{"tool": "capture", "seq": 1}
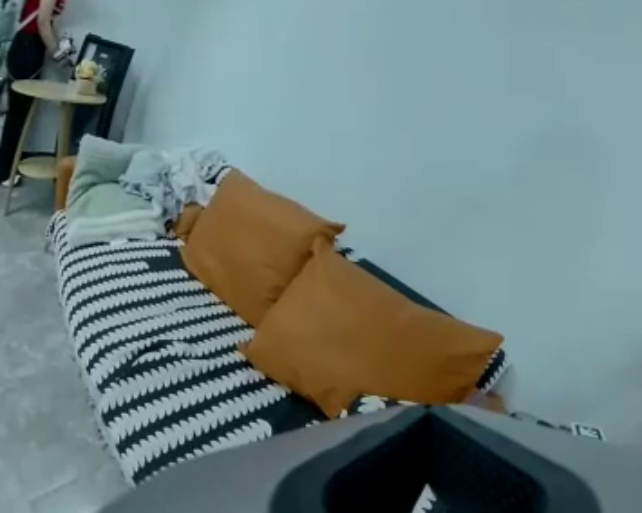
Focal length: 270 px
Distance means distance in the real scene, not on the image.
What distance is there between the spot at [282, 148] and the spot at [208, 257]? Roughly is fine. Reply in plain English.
About 0.44 metres.
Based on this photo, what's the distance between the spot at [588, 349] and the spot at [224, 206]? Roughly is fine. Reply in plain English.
About 1.05 metres, straight-line.
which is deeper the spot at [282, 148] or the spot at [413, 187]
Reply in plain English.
The spot at [282, 148] is more distant.
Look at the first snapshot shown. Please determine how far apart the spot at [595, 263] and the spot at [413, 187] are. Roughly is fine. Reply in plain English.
~0.49 metres
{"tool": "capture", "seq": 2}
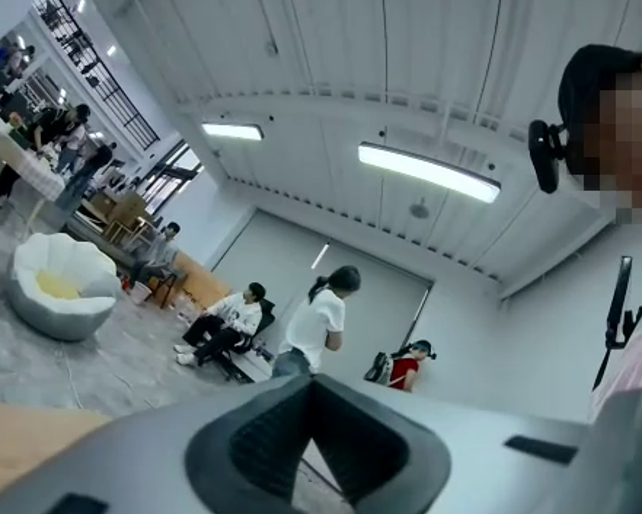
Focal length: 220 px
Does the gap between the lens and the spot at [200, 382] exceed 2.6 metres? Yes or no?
no
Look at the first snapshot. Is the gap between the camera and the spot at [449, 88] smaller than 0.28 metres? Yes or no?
no
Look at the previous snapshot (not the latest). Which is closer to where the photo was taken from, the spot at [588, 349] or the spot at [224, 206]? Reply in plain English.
The nearer one is the spot at [588, 349].
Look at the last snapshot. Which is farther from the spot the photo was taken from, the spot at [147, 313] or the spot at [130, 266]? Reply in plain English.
I think the spot at [130, 266].
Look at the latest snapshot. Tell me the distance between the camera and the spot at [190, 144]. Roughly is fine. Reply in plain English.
Roughly 3.03 metres.
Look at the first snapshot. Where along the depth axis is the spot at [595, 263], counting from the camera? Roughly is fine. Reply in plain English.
Roughly 0.40 metres.
